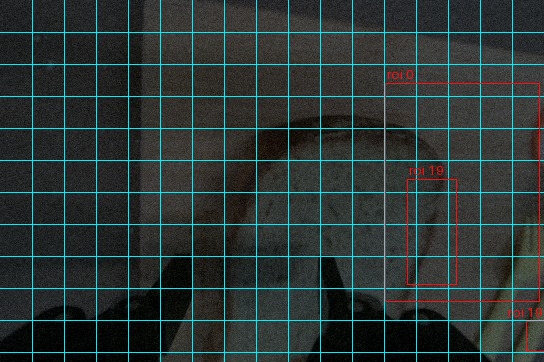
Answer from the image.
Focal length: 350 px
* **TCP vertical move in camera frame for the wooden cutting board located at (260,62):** up
